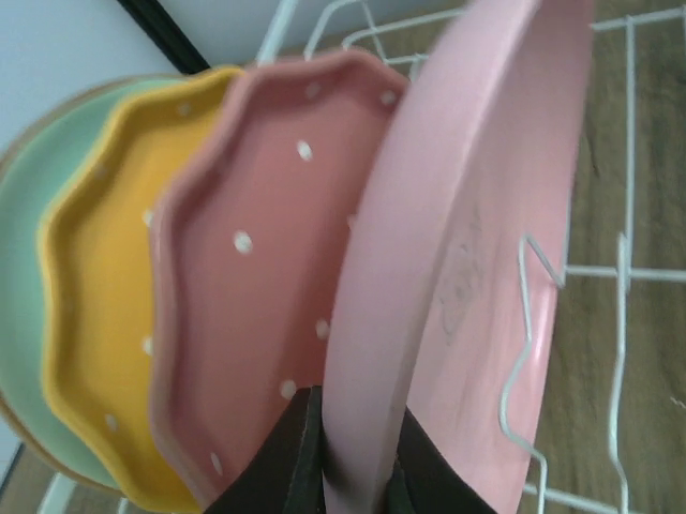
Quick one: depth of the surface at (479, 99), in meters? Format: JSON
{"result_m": 0.063}

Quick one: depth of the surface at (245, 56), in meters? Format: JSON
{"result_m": 0.591}

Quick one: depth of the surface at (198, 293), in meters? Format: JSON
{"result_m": 0.112}

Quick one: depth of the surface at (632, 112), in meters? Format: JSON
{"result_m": 0.268}

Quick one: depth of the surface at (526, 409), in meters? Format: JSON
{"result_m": 0.194}

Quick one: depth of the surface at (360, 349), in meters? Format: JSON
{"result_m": 0.065}

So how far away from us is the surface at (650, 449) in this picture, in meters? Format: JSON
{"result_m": 0.193}

